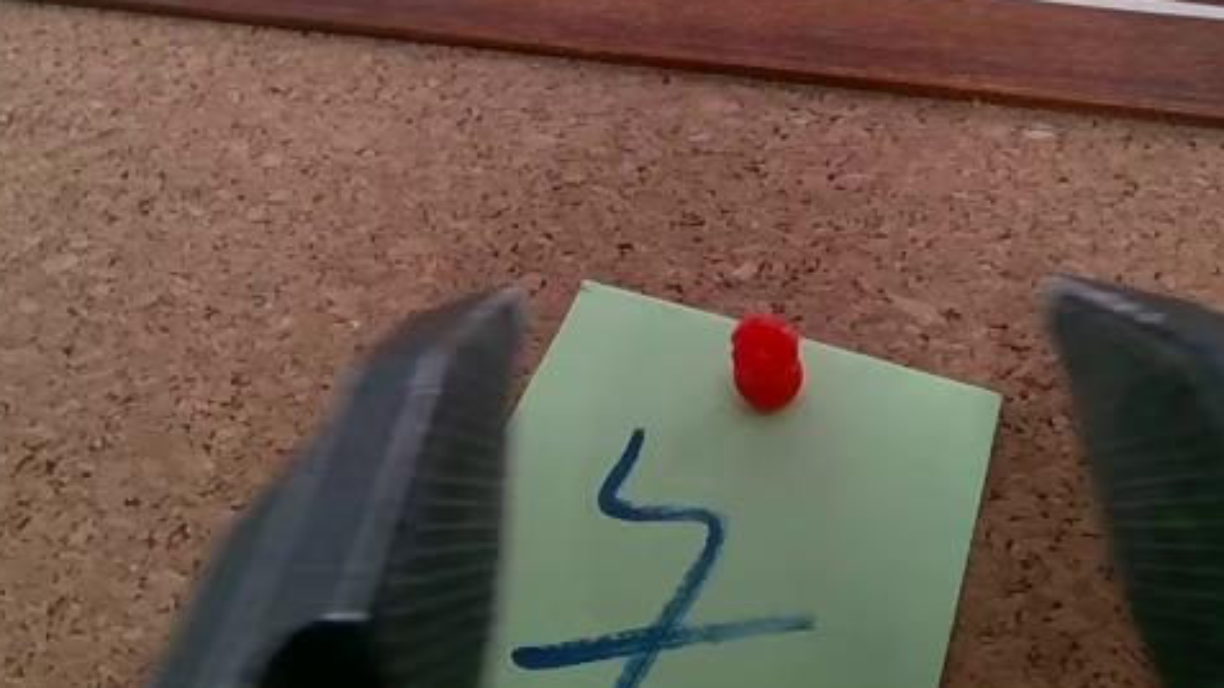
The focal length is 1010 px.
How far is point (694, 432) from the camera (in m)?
0.11
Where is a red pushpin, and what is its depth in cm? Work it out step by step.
Pixel: (763, 360)
Opposite edges: (768, 314), (768, 412)
Apparent size = 412 - 314 = 98 px
True size ~ 1.1 cm
Distance = focal length * true size / apparent size = 1010 * 1.1 / 98 = 11.3 cm
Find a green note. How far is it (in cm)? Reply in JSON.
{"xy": [724, 645], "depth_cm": 10.0}
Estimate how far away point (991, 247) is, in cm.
12.3
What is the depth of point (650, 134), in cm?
13.7
